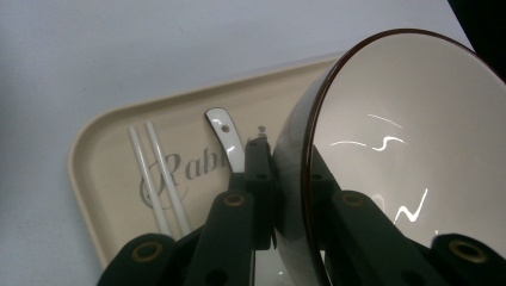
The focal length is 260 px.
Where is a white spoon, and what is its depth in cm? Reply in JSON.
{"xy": [224, 138], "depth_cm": 18.4}
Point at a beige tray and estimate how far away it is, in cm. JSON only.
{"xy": [106, 148], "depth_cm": 15.2}
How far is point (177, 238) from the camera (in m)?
0.16
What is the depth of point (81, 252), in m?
0.14
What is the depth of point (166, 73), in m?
0.18
